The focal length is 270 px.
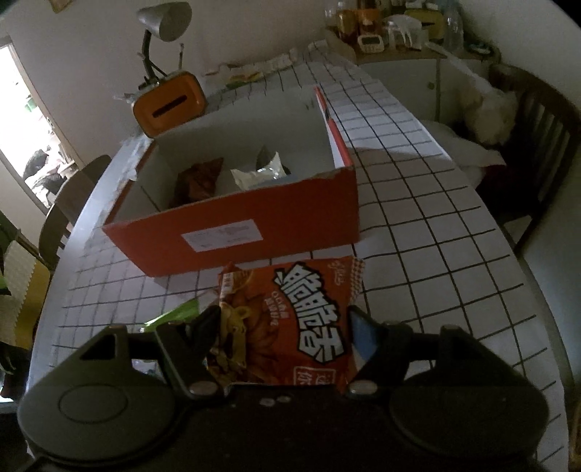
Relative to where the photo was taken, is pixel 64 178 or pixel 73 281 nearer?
pixel 73 281

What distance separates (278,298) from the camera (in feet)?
0.463

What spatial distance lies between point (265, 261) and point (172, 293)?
0.127 meters

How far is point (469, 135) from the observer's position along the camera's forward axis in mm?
708

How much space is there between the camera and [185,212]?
238 mm

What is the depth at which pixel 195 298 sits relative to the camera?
280mm

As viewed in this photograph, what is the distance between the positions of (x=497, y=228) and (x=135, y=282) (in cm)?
48.7

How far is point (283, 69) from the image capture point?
706 millimetres

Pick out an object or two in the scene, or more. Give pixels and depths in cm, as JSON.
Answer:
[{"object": "red box", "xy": [254, 232], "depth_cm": 26.9}, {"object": "red snack bag", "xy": [290, 319], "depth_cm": 13.3}]

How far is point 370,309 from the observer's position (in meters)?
0.246

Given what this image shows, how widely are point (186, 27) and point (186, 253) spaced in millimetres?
768

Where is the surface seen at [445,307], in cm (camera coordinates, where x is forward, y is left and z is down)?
(22.3, -15.2, 5.7)

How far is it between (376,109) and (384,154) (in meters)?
0.162

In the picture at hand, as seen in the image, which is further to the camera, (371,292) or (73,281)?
(73,281)

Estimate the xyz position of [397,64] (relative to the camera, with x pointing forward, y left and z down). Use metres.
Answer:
(0.625, -0.334, -0.553)

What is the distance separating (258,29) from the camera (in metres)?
0.768

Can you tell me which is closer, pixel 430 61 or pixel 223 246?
pixel 223 246

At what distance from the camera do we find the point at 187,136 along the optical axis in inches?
15.38
